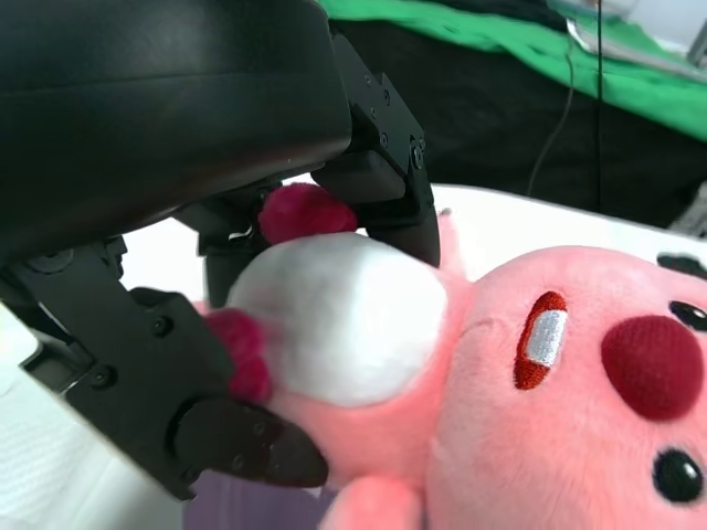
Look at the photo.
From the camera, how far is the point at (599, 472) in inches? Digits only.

4

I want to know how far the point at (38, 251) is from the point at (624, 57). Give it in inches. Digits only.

36

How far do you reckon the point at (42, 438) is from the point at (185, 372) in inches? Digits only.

6

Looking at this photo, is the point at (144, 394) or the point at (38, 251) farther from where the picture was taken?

point at (144, 394)

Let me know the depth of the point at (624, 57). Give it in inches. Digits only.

29

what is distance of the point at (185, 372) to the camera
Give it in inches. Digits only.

4

